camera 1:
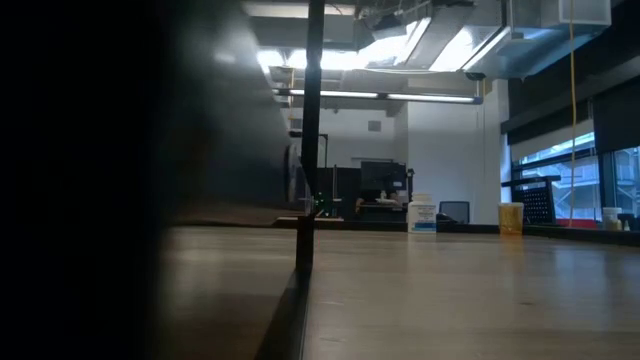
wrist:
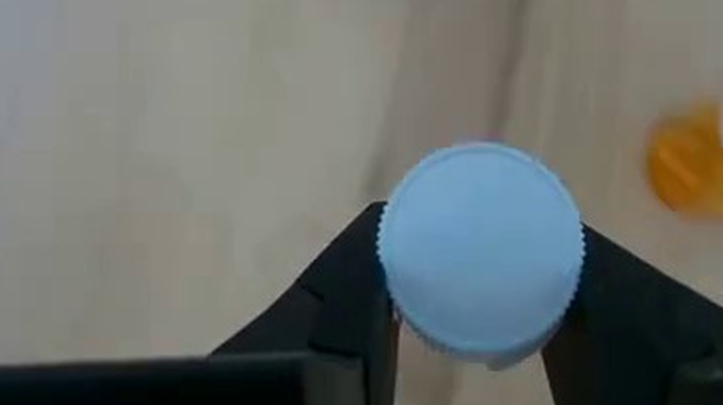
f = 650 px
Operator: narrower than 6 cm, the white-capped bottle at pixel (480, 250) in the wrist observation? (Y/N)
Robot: Y
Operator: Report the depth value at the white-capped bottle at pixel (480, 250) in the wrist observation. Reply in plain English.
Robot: I'd estimate 8.2 cm.
